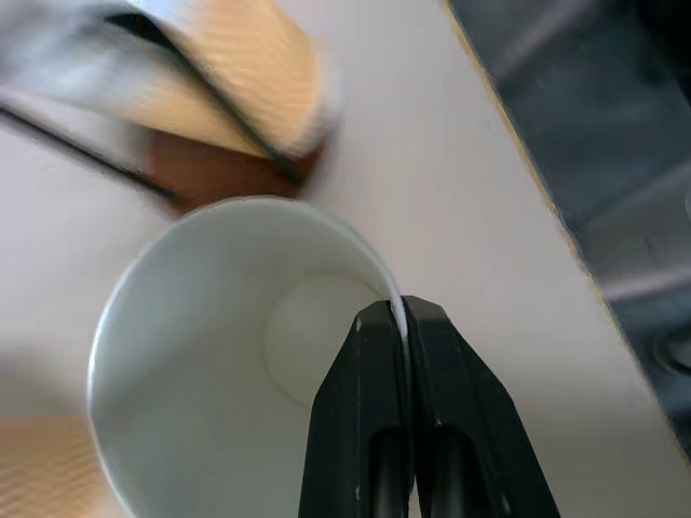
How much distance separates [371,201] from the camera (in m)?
0.197

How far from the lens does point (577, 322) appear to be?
0.180 metres

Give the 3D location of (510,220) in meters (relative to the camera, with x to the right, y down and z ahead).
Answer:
(0.073, -0.018, 0.188)

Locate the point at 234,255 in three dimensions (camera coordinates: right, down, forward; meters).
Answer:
(-0.030, -0.001, 0.115)

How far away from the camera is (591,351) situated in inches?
7.02

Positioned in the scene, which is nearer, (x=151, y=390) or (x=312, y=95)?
(x=151, y=390)

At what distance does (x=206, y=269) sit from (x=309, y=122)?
0.301ft

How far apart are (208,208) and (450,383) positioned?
0.065 m

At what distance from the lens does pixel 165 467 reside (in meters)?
0.097

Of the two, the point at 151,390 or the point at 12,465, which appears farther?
the point at 12,465

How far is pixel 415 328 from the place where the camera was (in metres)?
0.076

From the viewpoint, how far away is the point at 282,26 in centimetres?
16.0

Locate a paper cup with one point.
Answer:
[217, 345]

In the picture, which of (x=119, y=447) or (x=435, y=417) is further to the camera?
(x=119, y=447)

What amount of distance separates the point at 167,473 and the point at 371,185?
0.142 meters

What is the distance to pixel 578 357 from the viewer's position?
0.586 ft

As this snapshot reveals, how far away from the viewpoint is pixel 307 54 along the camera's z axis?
174mm

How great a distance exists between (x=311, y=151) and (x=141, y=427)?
0.141 meters
